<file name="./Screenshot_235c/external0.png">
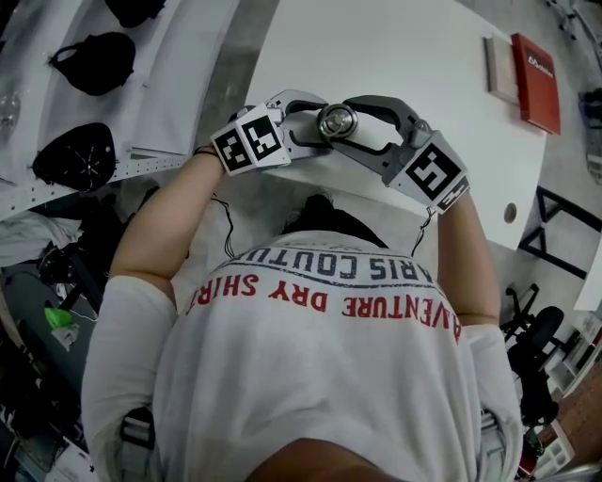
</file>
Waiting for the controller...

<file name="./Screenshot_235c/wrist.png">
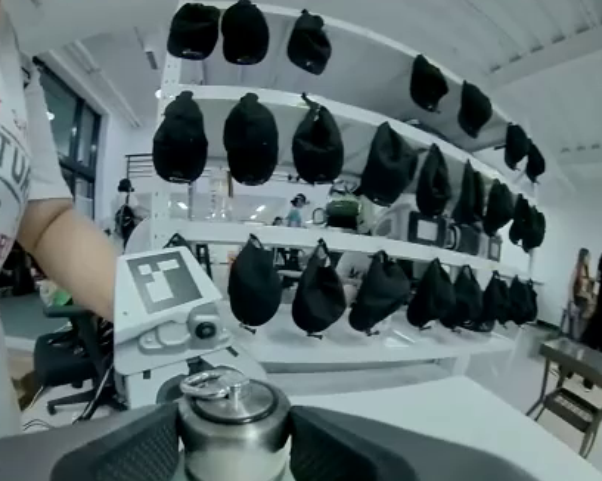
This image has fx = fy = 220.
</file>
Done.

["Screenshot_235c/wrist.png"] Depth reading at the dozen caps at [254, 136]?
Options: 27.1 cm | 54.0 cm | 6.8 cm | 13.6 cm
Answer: 54.0 cm
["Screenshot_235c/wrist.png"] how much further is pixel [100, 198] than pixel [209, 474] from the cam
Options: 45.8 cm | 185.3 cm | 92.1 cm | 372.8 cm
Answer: 372.8 cm
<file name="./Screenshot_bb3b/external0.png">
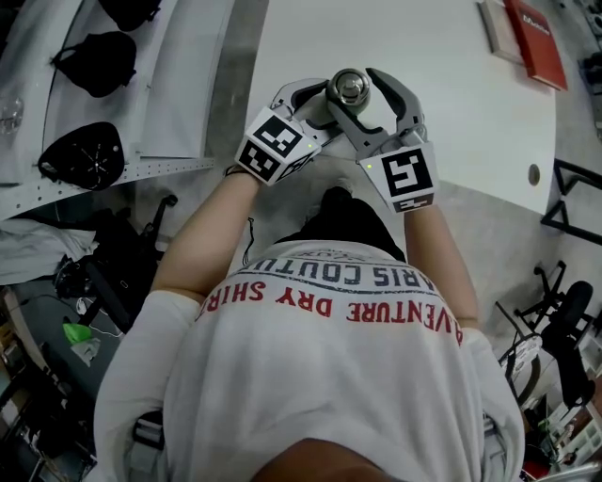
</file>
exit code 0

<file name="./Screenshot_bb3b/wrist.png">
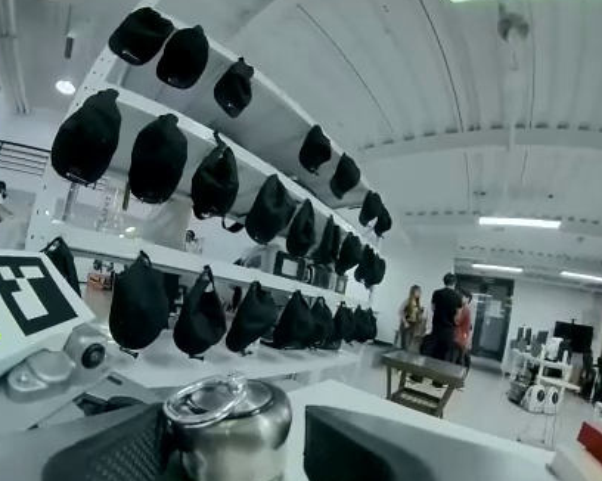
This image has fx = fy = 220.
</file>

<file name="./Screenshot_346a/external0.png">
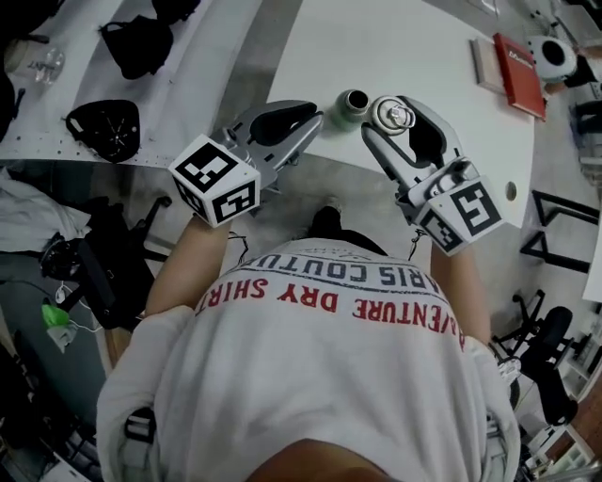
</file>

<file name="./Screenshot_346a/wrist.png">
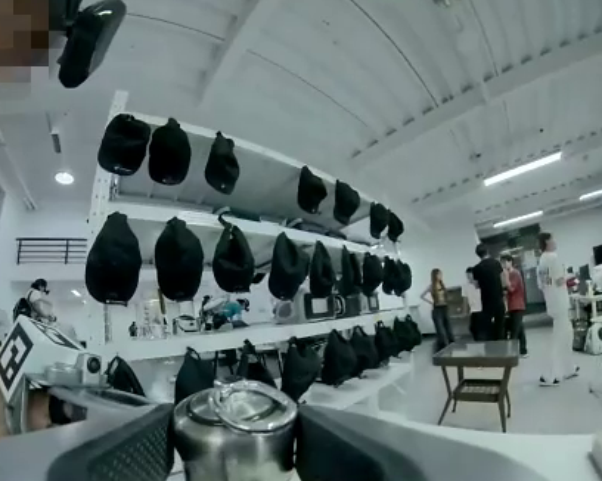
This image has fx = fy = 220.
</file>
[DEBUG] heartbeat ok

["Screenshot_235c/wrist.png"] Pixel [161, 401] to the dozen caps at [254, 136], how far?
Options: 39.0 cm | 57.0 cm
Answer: 57.0 cm
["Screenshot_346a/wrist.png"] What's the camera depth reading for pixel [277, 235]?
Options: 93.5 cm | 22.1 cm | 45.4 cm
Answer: 93.5 cm
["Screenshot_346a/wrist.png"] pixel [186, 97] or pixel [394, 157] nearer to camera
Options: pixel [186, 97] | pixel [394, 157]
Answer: pixel [186, 97]
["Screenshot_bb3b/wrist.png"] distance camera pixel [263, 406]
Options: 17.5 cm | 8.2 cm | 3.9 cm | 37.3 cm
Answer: 8.2 cm
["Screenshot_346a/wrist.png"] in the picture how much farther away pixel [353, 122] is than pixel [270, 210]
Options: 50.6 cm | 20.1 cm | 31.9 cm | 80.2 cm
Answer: 80.2 cm
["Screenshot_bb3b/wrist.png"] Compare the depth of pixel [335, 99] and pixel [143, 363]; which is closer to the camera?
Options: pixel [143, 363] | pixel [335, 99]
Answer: pixel [143, 363]
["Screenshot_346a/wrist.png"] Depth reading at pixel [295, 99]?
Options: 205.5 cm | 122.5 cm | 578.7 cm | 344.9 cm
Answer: 205.5 cm
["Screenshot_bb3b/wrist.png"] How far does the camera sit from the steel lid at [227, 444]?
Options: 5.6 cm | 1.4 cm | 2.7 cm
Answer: 5.6 cm
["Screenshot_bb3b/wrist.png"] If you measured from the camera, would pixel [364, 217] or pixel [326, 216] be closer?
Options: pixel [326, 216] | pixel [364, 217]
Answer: pixel [326, 216]
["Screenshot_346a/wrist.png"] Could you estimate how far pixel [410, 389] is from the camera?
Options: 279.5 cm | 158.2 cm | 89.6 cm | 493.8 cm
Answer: 158.2 cm
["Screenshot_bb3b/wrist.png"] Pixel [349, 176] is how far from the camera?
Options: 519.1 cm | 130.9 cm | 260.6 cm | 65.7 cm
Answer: 130.9 cm
